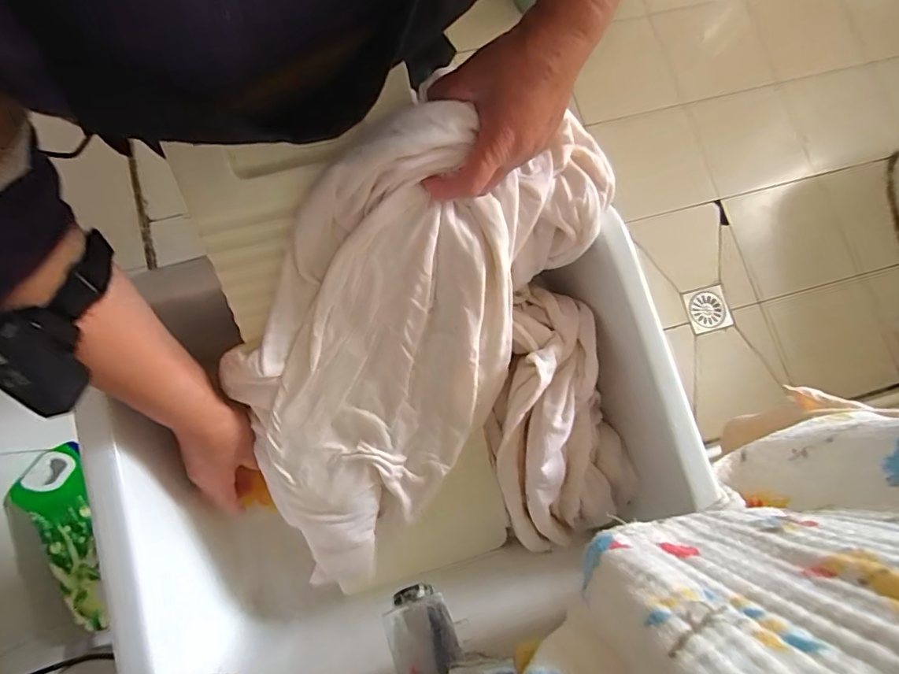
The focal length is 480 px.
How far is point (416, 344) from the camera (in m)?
0.40
